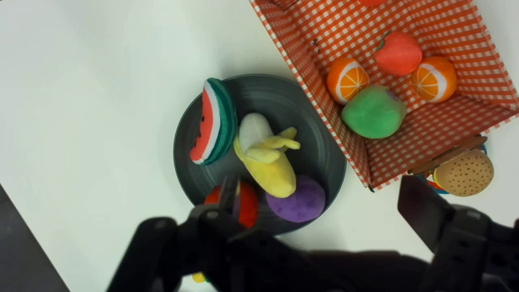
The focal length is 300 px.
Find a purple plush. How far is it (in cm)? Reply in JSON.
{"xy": [300, 203], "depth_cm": 40.9}
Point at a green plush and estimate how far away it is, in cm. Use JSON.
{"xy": [373, 113], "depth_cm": 34.4}
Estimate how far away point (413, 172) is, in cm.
34.1
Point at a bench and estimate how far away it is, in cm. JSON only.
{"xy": [101, 122], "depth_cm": 48.5}
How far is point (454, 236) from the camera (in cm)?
9.3
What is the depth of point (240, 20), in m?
0.413
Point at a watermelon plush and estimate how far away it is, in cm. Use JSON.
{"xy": [221, 122], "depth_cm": 37.7}
